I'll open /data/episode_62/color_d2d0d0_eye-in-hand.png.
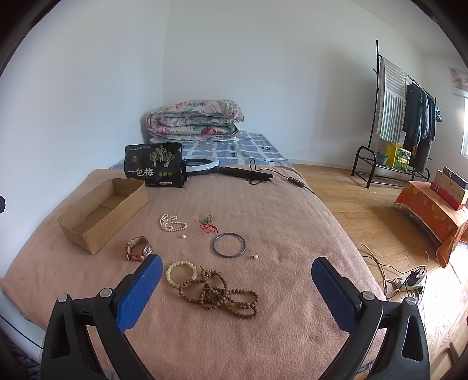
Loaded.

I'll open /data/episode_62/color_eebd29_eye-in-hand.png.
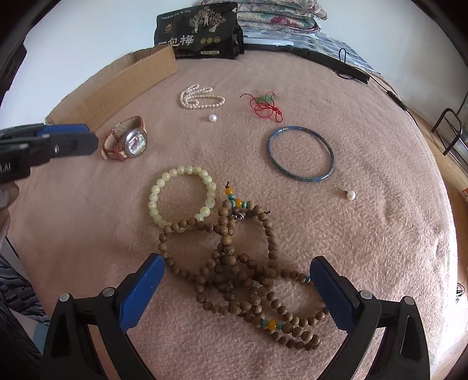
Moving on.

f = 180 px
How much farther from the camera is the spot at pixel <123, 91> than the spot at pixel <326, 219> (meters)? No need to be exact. 0.07
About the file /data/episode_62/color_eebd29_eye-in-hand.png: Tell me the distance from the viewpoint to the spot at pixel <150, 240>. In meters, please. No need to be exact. 0.13
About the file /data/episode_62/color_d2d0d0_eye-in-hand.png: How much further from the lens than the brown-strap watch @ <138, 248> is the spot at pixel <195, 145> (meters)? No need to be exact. 0.85
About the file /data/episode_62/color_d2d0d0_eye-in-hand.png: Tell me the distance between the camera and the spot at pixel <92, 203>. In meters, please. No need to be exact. 0.43
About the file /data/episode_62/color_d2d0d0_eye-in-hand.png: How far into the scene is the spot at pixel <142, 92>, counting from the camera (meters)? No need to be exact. 1.08
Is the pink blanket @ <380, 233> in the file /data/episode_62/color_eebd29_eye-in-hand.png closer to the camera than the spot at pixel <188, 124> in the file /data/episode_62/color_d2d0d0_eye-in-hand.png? yes
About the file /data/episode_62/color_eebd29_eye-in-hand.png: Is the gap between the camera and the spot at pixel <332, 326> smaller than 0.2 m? yes
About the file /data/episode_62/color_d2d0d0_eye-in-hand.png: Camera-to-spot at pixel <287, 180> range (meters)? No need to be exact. 0.69
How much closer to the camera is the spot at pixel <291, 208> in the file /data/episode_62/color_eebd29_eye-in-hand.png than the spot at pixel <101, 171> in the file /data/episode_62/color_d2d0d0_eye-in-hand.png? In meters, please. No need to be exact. 0.56
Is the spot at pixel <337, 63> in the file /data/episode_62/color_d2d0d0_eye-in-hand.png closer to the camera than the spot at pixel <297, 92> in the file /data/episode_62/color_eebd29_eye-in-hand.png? no
